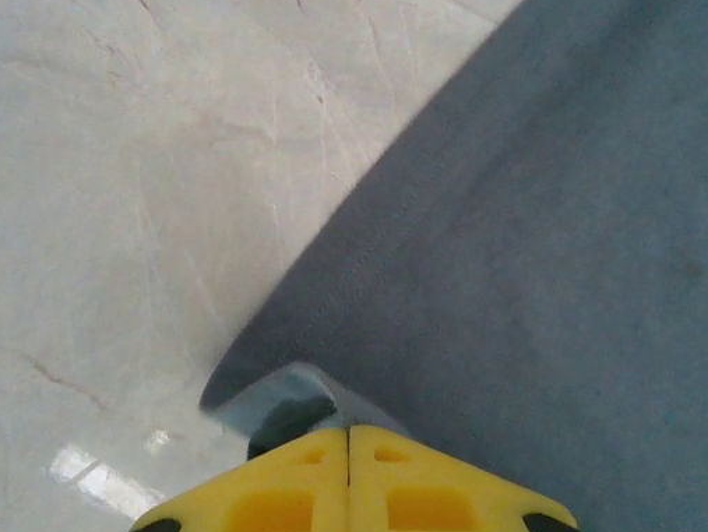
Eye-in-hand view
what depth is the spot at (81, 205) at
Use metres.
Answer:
0.14 metres
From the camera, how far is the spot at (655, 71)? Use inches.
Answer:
7 inches
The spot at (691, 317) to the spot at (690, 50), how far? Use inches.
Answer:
4 inches
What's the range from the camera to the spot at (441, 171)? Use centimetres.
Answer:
17 centimetres
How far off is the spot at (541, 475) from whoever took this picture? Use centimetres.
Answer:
20 centimetres
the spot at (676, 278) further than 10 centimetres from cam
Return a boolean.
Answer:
true
